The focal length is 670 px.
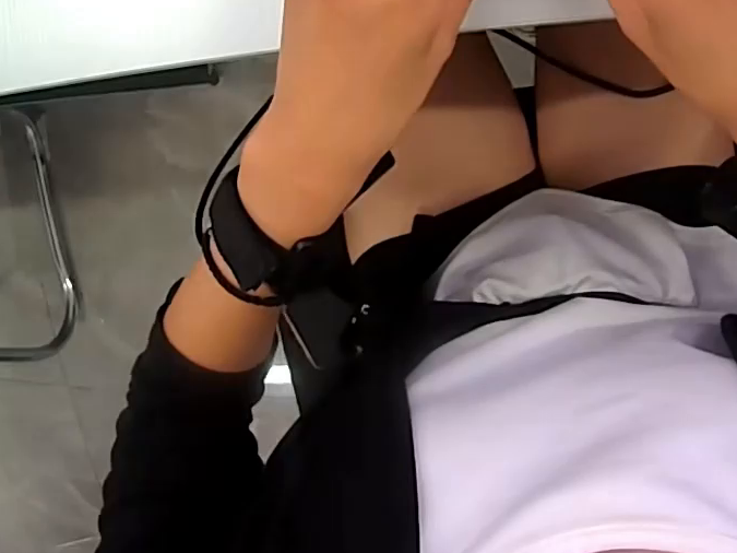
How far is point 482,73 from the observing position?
52.8 centimetres

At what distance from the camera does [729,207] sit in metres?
0.30

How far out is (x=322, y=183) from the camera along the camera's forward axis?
25.6 cm

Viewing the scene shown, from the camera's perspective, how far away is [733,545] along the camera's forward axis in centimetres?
17.2

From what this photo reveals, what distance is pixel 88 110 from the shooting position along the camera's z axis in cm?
111.7

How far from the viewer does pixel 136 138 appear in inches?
46.23

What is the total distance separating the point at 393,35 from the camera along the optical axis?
0.679 feet

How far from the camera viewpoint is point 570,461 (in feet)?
0.71

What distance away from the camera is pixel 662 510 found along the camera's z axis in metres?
0.19
